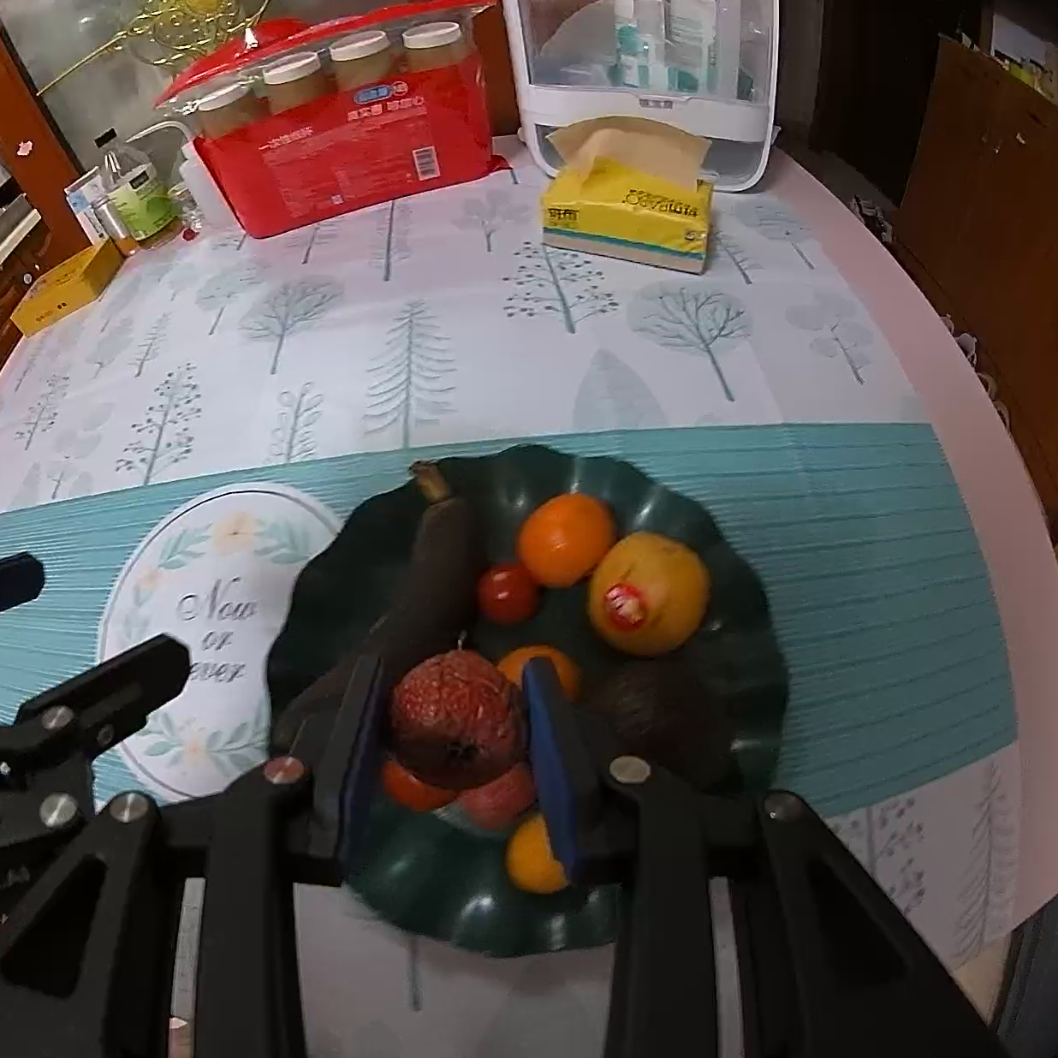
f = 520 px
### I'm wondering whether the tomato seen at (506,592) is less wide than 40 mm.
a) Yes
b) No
a) Yes

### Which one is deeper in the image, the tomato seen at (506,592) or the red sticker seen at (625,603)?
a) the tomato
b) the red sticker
a) the tomato

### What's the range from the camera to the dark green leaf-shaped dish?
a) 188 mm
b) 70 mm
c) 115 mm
a) 188 mm

